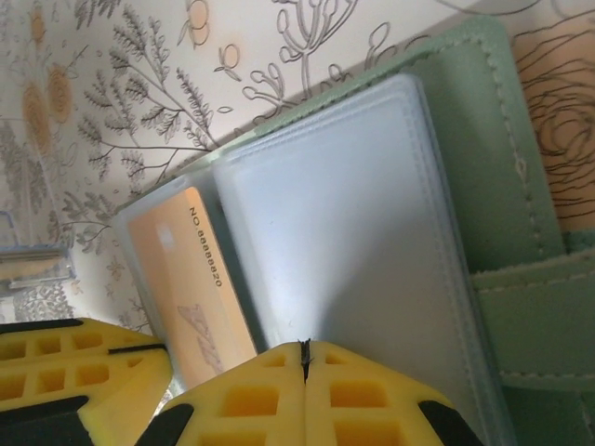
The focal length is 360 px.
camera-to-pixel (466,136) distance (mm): 71
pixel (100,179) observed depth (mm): 177
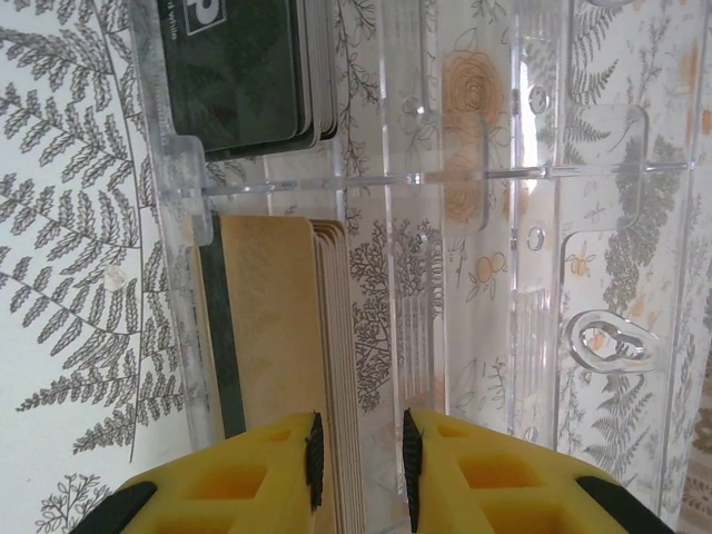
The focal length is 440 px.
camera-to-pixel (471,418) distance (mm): 224
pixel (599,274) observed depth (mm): 280
